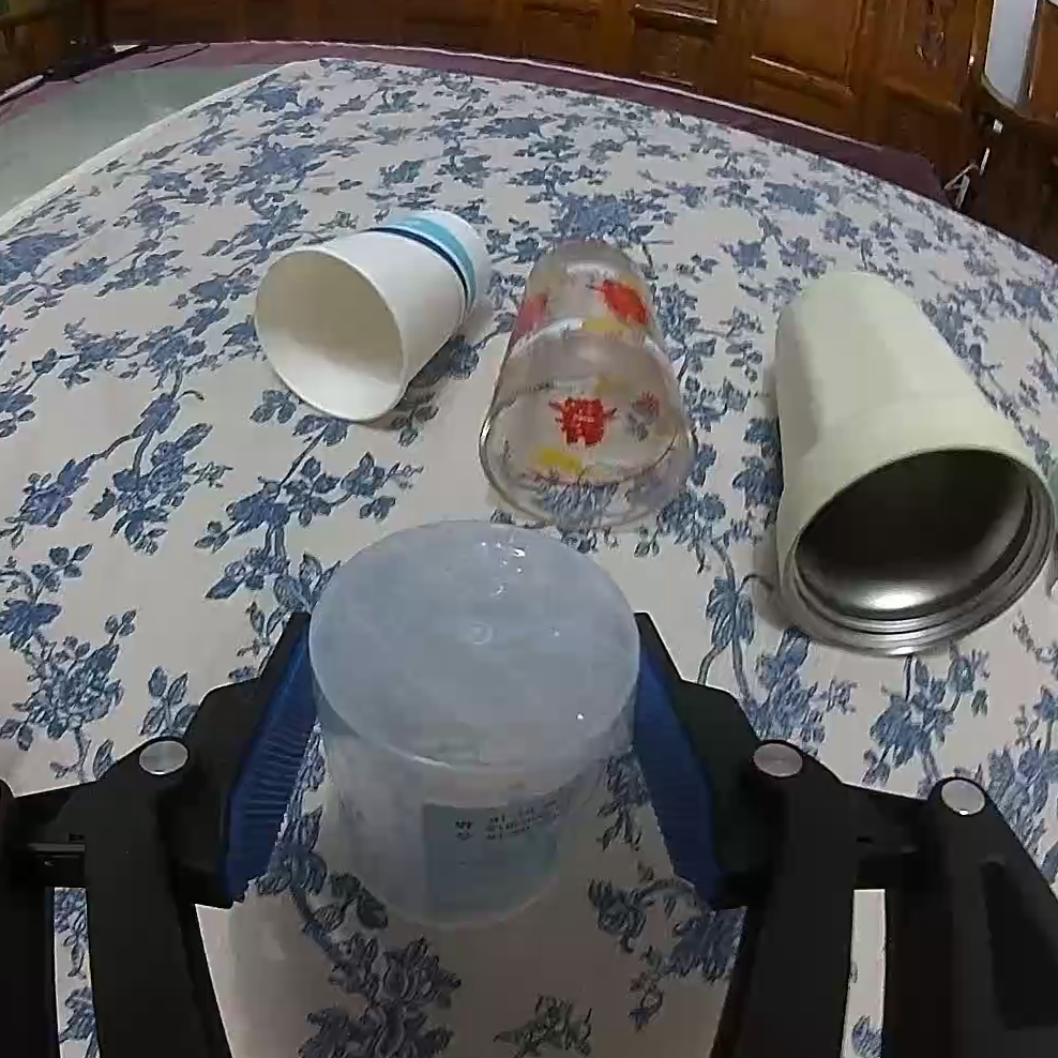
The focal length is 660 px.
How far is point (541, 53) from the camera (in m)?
1.115
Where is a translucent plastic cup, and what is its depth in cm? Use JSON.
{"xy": [475, 655], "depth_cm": 9.9}
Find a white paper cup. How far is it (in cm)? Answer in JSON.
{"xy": [351, 317], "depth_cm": 23.1}
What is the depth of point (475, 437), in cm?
25.2
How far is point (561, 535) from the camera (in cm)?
22.2
